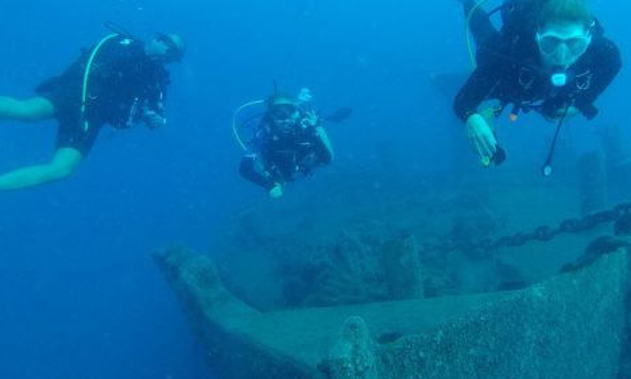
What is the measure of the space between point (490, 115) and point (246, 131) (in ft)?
107

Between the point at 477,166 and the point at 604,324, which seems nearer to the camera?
the point at 604,324

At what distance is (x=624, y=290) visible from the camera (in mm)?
3357

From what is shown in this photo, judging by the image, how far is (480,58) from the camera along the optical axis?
150 inches

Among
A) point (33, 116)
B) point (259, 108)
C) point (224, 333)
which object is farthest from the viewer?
point (259, 108)

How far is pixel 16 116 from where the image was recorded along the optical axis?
657 centimetres

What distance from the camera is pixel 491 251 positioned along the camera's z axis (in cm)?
584

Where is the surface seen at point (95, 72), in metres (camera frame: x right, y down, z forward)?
(-2.91, -1.56, 6.77)

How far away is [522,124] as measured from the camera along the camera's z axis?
26992 millimetres

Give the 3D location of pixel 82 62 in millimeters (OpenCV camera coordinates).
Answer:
(-3099, -1700, 6847)

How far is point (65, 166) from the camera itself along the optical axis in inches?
261

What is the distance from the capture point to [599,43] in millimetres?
3722

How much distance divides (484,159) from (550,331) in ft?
3.56

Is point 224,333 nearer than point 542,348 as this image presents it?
No

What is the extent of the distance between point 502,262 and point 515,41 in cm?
264

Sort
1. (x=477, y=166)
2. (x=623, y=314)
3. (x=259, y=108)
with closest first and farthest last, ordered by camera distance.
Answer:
(x=623, y=314) → (x=477, y=166) → (x=259, y=108)

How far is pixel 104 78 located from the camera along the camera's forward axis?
269 inches

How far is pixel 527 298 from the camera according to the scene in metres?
2.73

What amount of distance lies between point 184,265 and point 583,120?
1128 inches

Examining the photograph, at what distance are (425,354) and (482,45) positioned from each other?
2.56m

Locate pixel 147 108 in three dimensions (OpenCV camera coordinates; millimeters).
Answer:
(-2382, -1157, 7260)

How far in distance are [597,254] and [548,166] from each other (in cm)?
68

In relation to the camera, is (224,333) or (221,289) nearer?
(224,333)
